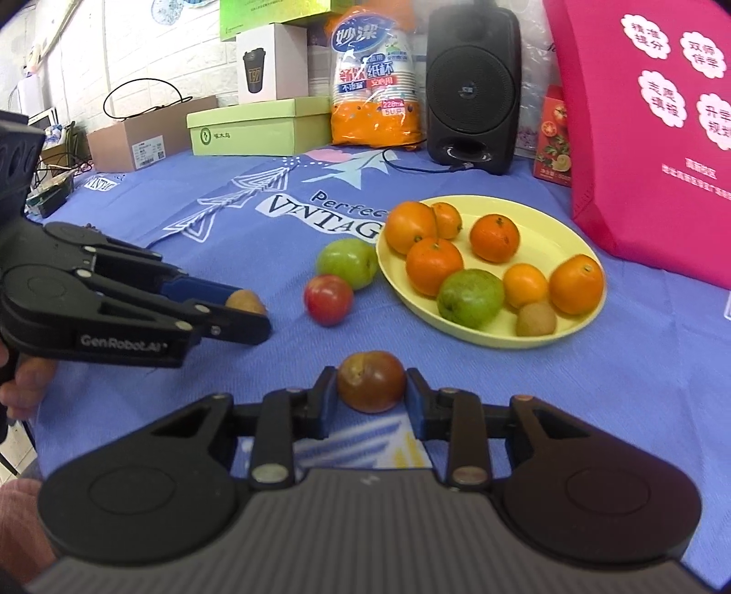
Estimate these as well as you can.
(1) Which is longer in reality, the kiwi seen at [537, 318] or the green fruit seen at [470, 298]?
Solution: The green fruit.
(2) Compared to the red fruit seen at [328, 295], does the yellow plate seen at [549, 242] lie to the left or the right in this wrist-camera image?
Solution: Right.
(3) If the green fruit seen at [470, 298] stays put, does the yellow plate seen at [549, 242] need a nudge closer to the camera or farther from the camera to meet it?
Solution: Closer.
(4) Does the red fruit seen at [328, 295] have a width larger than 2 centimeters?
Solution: Yes.
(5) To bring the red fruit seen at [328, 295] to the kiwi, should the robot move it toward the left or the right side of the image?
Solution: Right.
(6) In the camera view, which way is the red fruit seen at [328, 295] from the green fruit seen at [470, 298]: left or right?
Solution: Left.
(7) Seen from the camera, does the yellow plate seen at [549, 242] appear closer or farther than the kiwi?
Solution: Farther.
